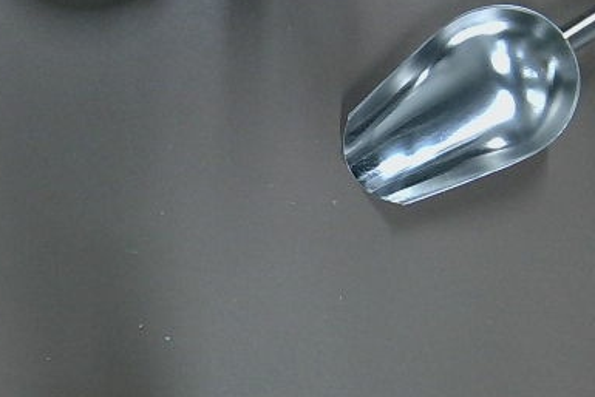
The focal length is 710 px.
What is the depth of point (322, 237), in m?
0.48
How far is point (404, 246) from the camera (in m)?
0.47
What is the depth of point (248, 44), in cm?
48.1
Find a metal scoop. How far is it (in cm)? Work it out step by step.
Location: (482, 96)
Endpoints: (498, 5), (559, 133)
Apparent size = √((559 - 498)² + (133 - 5)²) = 142 px
True size ≈ 8.8 cm
Depth = focal length × true size / apparent size = 710 × 8.8 / 142 = 44.0 cm
